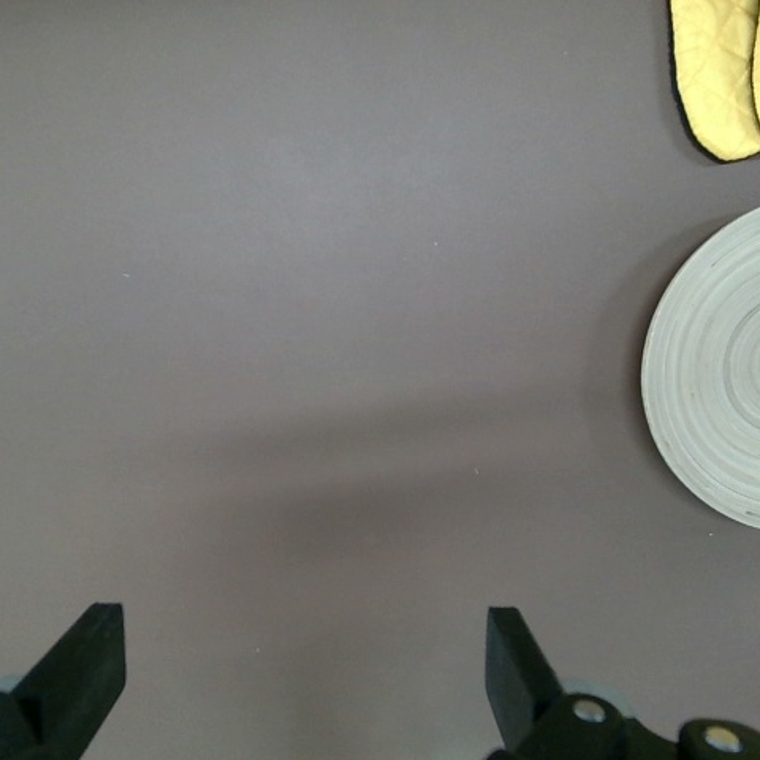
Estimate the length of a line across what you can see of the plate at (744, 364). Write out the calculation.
Real size ≈ 27.0 cm
Edges: (744, 216), (744, 523)
Apparent size = 523 − 216 = 307 px
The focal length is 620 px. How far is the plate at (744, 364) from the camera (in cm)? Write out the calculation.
Distance from the camera = focal length × real size ÷ apparent size = 620 × 27.0 ÷ 307 = 54.5 cm
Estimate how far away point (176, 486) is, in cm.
58.0
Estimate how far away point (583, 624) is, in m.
0.597
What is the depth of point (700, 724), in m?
0.100
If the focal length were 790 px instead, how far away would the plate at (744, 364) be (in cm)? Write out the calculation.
Distance from the camera = focal length × real size ÷ apparent size = 790 × 27.0 ÷ 307 = 69.5 cm
